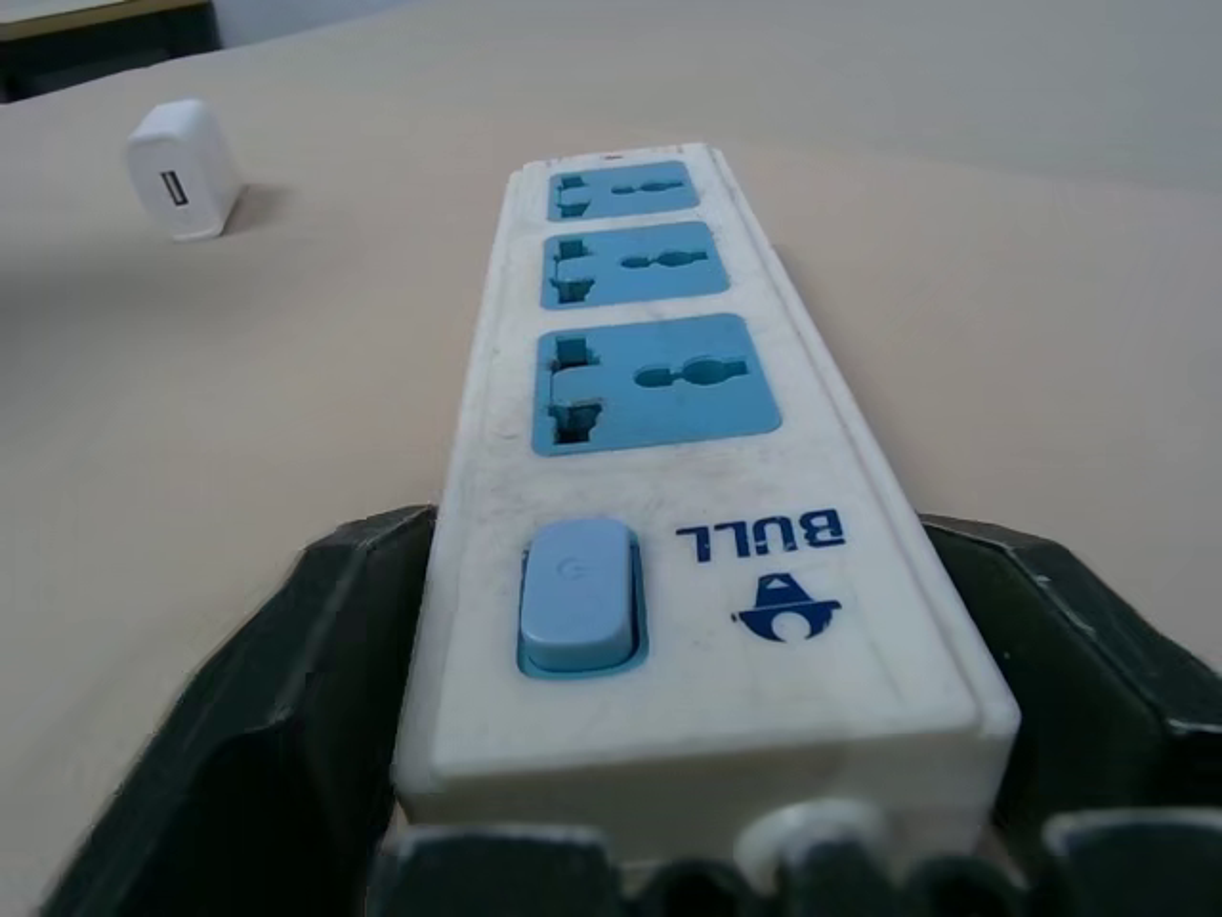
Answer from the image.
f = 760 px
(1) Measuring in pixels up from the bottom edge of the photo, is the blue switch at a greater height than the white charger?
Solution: no
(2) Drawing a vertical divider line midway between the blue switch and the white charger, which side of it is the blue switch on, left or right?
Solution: right
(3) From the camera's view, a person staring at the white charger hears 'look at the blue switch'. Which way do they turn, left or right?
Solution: right
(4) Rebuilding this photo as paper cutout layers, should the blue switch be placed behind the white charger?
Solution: no
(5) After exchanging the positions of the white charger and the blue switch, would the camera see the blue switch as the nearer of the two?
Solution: no
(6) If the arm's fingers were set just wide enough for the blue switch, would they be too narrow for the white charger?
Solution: yes
